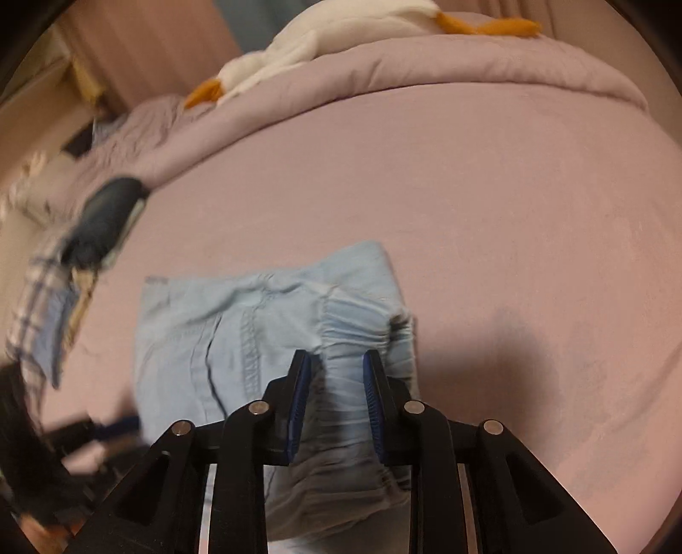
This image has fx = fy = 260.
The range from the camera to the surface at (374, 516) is 8.5 centimetres.
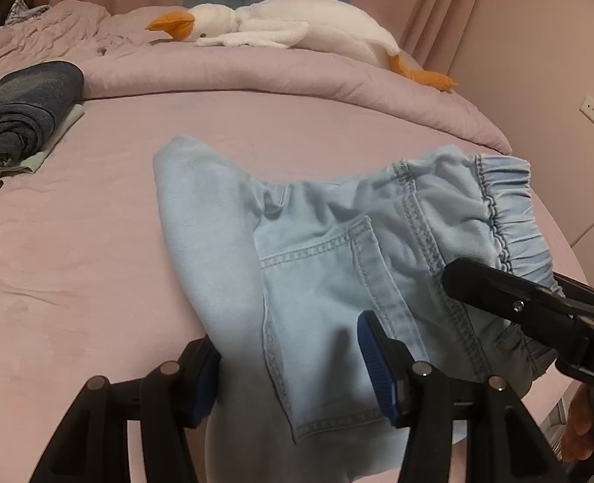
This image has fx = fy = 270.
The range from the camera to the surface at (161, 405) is 5.5 centimetres.
